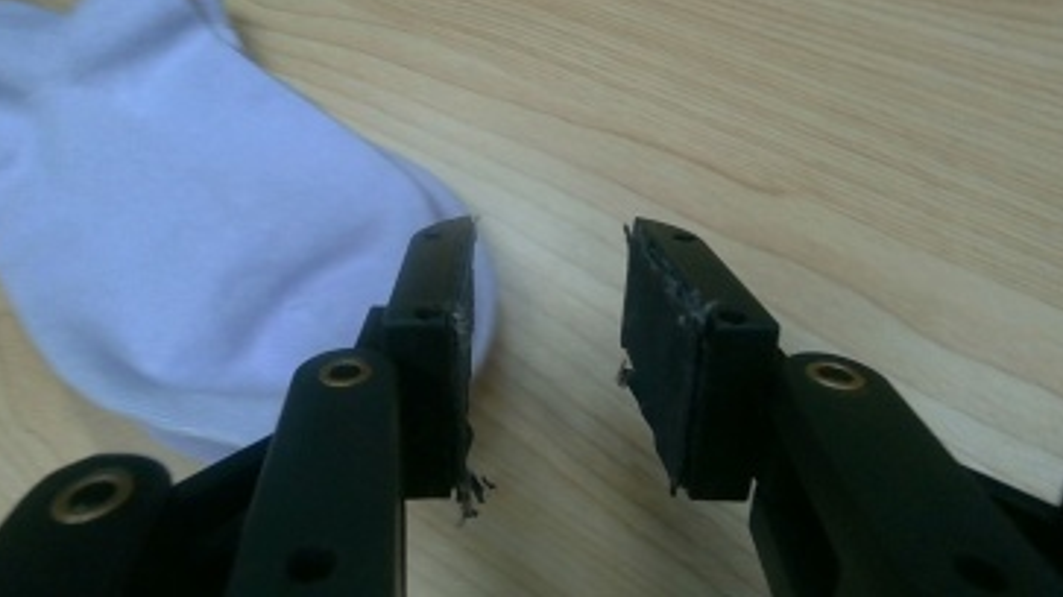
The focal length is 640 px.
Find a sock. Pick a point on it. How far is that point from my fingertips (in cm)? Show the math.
Where the fingertips would meet: pixel (538, 282), depth ≈ 11.2 cm
Sock: pixel (188, 220), depth ≈ 14.9 cm
Ahead = object depth − fingertip depth = 14.9 − 11.2 = 3.7 cm
Right of the fingertips ≈ -7.9 cm
Down from the fingertips ≈ -1.2 cm
Distance = √(ahead² + right² + down²) = √(3.7² + (-7.9)² + (-1.2)²) = 8.8 cm
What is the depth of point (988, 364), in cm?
12.6
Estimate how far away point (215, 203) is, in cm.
15.1
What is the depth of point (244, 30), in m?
0.202
